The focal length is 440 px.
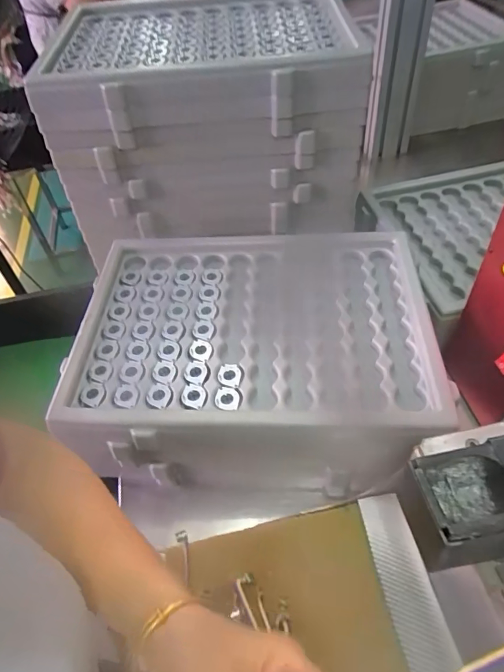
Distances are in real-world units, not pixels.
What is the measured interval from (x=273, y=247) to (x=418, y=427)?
0.30m

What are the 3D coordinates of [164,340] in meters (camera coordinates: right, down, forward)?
(-0.100, 0.005, 0.508)

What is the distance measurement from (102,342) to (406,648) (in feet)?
1.36

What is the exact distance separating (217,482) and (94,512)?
21.6 cm

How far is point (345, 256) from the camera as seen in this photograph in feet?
1.91

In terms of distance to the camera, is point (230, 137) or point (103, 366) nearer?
point (103, 366)

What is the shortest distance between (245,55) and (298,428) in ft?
1.44

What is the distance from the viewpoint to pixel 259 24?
0.61 meters

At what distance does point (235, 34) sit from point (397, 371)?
484 mm

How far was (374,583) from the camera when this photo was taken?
1.294 ft

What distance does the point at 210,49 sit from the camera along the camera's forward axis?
0.56 meters

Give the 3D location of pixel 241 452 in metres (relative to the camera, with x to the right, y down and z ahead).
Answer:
(-0.011, 0.121, 0.462)

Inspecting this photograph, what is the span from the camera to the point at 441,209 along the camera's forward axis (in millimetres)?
746

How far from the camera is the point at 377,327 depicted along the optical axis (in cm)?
50.2

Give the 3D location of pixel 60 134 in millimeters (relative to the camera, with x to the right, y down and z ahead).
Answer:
(-236, -248, 543)

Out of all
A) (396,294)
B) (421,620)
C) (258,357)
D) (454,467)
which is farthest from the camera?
(396,294)

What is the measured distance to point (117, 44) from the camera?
0.58 meters

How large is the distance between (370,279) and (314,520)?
291 millimetres

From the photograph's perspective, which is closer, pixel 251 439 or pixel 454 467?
pixel 454 467

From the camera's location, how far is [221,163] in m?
0.59

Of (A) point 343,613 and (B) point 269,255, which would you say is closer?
(A) point 343,613

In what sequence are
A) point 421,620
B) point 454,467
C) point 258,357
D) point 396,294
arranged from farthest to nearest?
point 396,294
point 258,357
point 421,620
point 454,467

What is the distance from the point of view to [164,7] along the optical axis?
67.5cm
